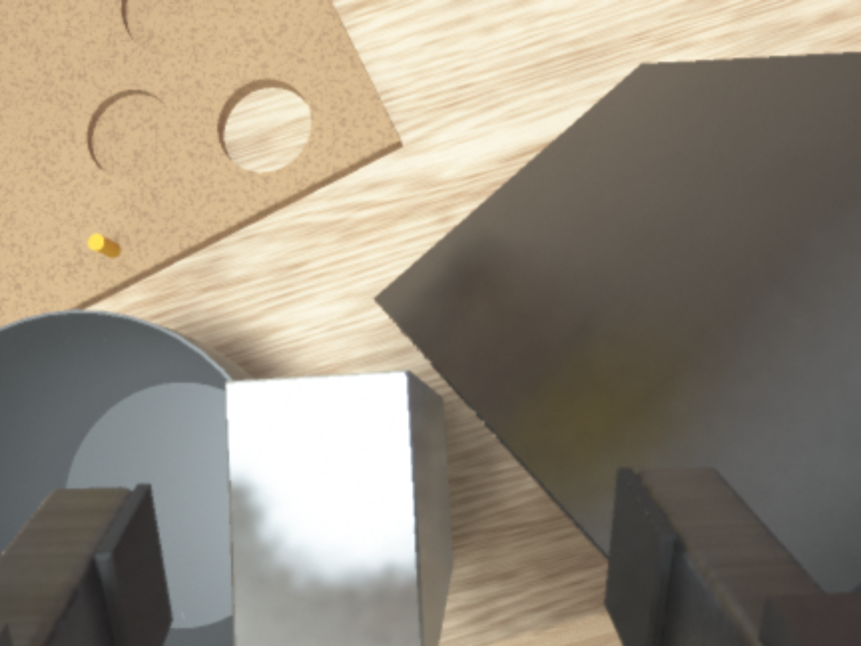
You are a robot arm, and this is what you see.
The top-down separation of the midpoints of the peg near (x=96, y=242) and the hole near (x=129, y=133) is 0.052 meters.
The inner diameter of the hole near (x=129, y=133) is 0.040 meters.
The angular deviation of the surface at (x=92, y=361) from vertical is 15 deg.
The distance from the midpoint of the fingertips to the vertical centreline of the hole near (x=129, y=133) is 0.197 meters.
